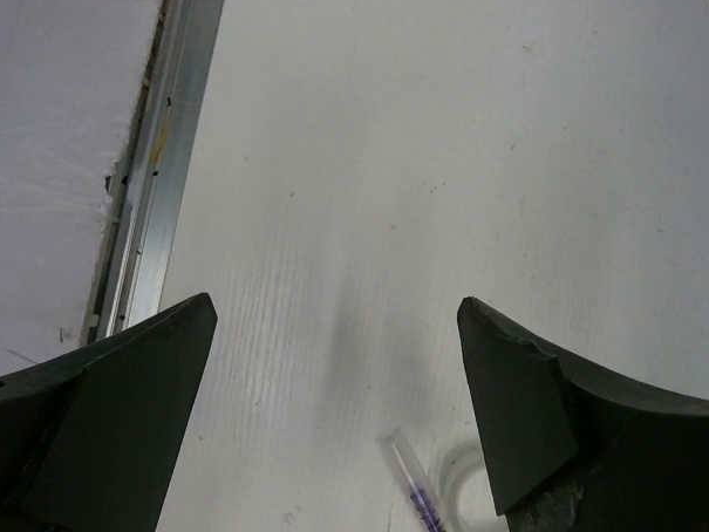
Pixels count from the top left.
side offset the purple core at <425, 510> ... 4.6 cm to the right.
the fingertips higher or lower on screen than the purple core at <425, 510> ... Higher.
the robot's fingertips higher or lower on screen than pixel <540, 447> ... Higher.
